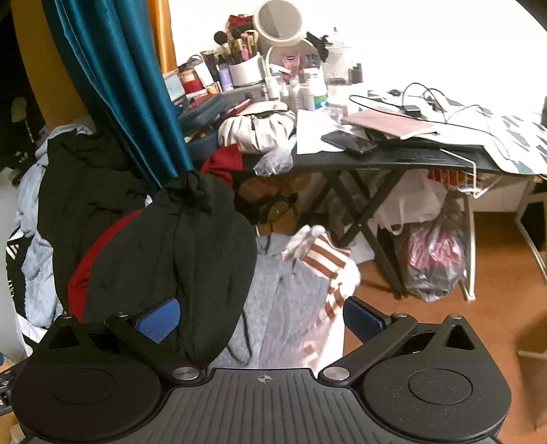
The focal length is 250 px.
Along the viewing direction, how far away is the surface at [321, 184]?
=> 121.9 cm
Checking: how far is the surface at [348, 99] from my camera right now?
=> 74.0 cm
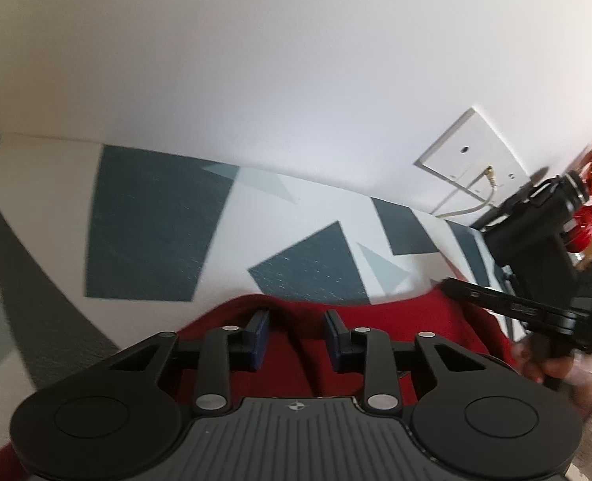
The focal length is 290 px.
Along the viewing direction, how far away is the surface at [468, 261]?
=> 38.0 cm
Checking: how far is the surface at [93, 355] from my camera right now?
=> 10.4 cm
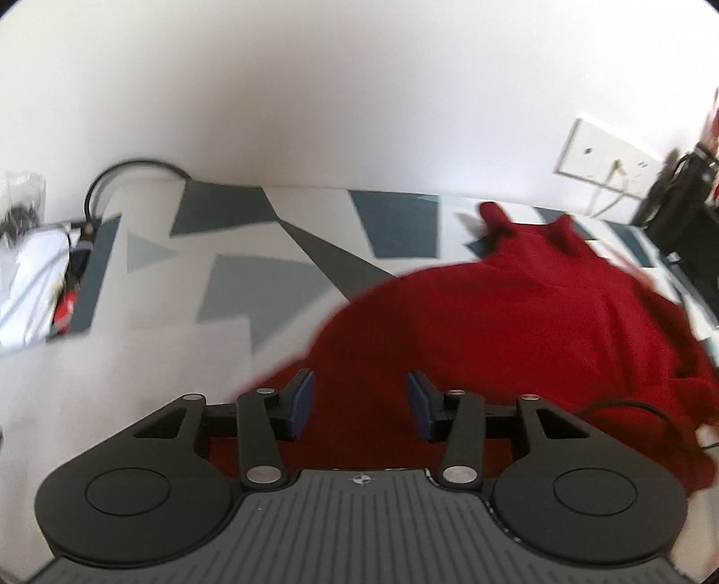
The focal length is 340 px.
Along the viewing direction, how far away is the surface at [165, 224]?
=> 26.8 cm
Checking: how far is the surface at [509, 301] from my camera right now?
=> 25.2 cm
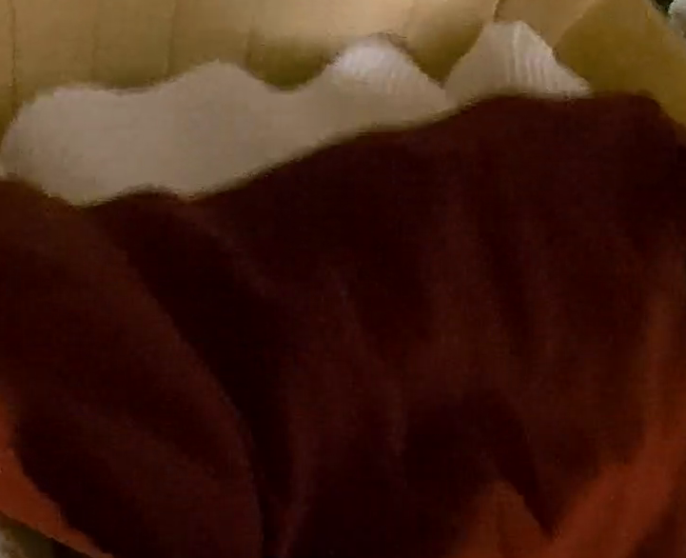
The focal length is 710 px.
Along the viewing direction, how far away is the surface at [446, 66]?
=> 39.0 cm
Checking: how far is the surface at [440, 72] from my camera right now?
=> 39.1 cm
